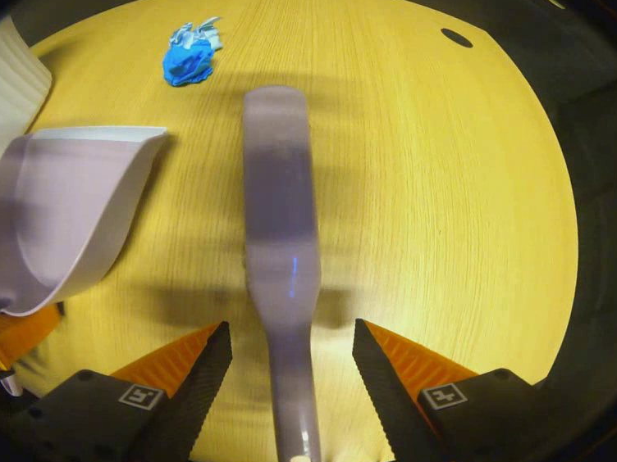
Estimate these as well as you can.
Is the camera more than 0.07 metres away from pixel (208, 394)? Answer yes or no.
yes
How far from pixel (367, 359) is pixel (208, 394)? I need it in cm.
roughly 7.8 centimetres
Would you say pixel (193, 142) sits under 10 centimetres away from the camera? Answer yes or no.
no
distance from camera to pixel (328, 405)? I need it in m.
roughly 0.133 metres
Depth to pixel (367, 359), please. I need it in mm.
roughly 113 millimetres
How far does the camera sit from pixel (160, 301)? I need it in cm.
roughly 13.1 centimetres
